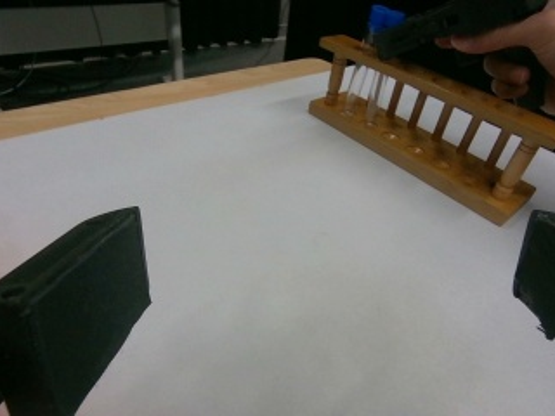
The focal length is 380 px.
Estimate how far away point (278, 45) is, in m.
2.56
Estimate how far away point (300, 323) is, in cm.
22.5
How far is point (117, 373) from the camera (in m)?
0.19
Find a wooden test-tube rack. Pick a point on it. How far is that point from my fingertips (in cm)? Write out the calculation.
Where the fingertips would meet: at (326, 233), depth: about 11.4 cm
Wooden test-tube rack: at (489, 188), depth: about 33.9 cm
Ahead = object depth - fingertip depth = 33.9 - 11.4 = 22.5 cm
Right of the fingertips: about 16.7 cm
Down from the fingertips: about -2.6 cm
Distance = sqrt(ahead^2 + right^2 + down^2) = sqrt(22.5^2 + 16.7^2 + (-2.6)^2) = 28.1 cm
